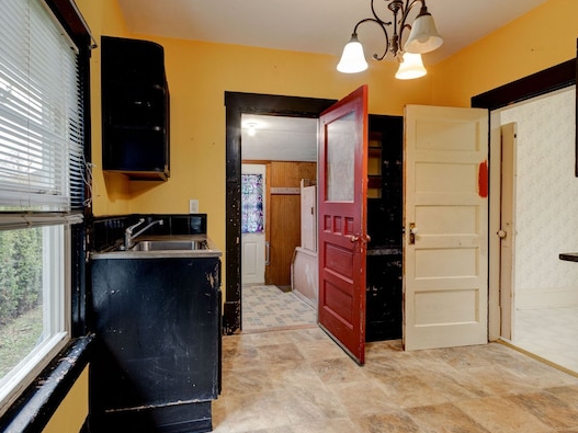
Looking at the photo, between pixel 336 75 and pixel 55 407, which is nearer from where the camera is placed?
pixel 55 407

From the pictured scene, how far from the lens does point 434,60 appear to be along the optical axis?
337 centimetres

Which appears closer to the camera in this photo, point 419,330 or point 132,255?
point 132,255

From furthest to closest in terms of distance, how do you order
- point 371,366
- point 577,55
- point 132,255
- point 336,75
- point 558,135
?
point 558,135, point 336,75, point 371,366, point 577,55, point 132,255

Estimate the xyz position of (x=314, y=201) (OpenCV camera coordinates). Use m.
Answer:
(0.35, -0.21, 4.96)

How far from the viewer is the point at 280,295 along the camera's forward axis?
4.92 meters

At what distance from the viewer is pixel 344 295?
8.99ft

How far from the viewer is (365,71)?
3.25m

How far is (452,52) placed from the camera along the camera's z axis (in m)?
3.19

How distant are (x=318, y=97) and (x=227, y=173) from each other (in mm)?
1070

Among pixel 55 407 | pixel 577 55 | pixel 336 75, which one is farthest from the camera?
pixel 336 75

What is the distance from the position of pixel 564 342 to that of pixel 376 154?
224 centimetres

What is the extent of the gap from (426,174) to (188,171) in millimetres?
1944

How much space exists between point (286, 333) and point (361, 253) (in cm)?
116

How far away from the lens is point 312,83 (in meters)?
3.17

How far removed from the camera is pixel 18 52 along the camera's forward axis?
1129 mm

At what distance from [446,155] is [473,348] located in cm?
157

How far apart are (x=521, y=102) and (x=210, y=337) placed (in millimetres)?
2781

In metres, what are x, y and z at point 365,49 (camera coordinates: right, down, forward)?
(0.67, -1.45, 3.08)

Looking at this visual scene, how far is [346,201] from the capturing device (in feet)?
9.02

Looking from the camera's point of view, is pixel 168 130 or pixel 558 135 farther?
pixel 558 135

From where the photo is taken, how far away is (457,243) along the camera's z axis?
113 inches

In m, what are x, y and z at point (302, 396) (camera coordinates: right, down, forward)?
(0.08, 1.07, 2.10)
